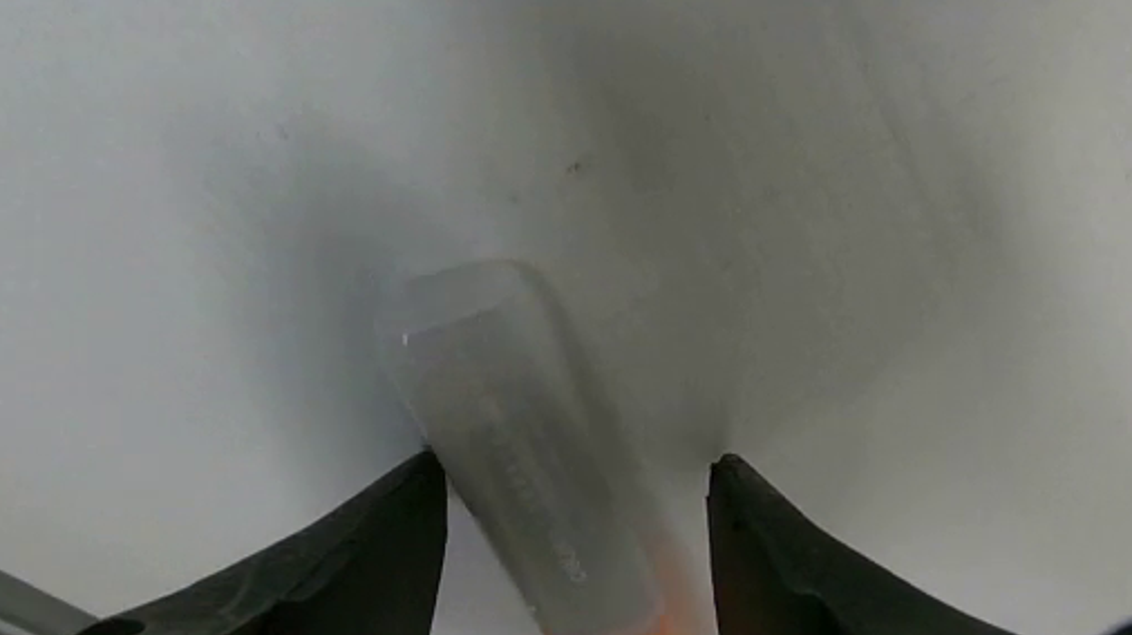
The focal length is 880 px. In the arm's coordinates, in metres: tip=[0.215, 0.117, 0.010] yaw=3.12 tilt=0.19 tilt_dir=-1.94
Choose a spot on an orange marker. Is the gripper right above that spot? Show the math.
Orange marker: pixel (477, 358)
Going straight down, the gripper lands at: (573, 470)
Offset right in the image: about -0.014 m
Offset up in the image: about 0.027 m
Image right, in the arm's axes = (cos(yaw), sin(yaw)) = (cos(3.12), sin(3.12)) = (-1.000, 0.022)
Image up, in the arm's axes = (-sin(yaw), cos(yaw)) = (-0.022, -1.000)
Move = offset right * image right + offset up * image up = -0.014 * (-1.000, 0.022) + 0.027 * (-0.022, -1.000) = (0.013, -0.027) m
Goal = tip + move = (0.215, 0.117) + (0.013, -0.027) = (0.228, 0.090) m
Distance to move = sqrt(0.013^2 + (-0.027)^2) = 0.030 m
Lined up (within 0.02 m)? 0.030 >= 0.02, so no
